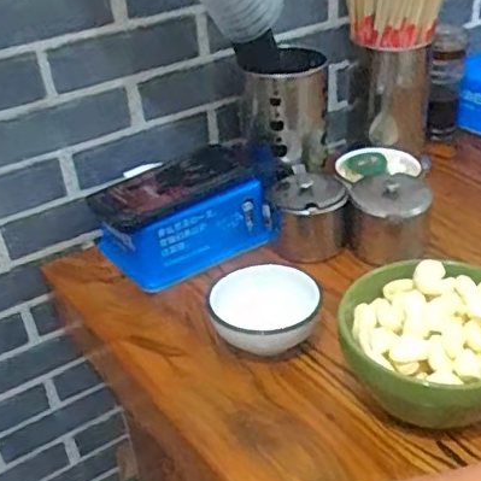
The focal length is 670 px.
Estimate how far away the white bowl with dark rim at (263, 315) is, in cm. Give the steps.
Endpoints: (206, 308), (320, 308)
True span ≈ 10.0 cm
Apparent span = 320 − 206 = 114 px
Depth = focal length × true span / apparent span = 670 × 10.0 / 114 = 58.8 cm
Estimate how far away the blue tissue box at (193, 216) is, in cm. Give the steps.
Endpoints: (97, 246), (275, 171)
True span ≈ 19.9 cm
Apparent span = √((275 − 97)² + (246 − 171)²) = 193 px
Depth = focal length × true span / apparent span = 670 × 19.9 / 193 = 69.1 cm
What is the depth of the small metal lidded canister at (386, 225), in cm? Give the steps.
Endpoints: (386, 173), (386, 264)
True span ≈ 9.4 cm
Apparent span = 264 − 173 = 91 px
Depth = focal length × true span / apparent span = 670 × 9.4 / 91 = 69.2 cm
